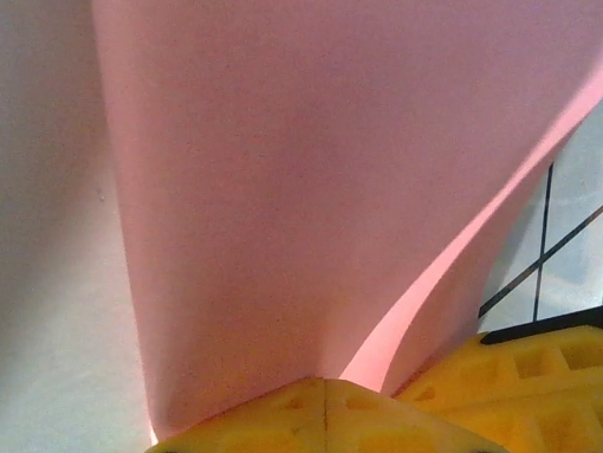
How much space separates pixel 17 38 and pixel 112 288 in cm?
3.1

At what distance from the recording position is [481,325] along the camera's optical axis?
0.146m

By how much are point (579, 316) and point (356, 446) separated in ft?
0.266

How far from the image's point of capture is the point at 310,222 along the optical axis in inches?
3.24

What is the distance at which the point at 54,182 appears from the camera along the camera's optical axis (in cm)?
5.5

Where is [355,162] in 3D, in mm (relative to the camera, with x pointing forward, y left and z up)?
(87, -10, 12)

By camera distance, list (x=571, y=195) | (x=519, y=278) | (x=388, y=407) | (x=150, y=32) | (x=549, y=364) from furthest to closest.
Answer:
(x=571, y=195)
(x=519, y=278)
(x=549, y=364)
(x=388, y=407)
(x=150, y=32)

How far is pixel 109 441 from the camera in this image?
0.066m

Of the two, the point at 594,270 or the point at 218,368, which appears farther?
the point at 594,270

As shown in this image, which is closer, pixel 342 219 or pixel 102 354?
pixel 102 354

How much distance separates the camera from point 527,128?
0.137 meters

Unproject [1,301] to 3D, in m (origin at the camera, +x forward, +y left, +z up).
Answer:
(0.053, 0.034, -0.008)

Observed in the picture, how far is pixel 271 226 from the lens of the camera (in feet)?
0.251

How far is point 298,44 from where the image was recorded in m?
0.071

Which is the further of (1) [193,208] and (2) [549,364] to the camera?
(2) [549,364]

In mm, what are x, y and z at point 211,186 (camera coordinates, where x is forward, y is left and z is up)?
(68, 13, 6)

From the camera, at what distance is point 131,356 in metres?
0.066

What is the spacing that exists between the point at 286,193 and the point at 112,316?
0.105 ft

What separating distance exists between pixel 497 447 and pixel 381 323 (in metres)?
0.043

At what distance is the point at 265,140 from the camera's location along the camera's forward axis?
0.235 ft

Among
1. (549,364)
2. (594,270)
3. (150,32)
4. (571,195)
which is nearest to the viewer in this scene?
(150,32)

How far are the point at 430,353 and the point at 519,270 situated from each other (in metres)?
0.057
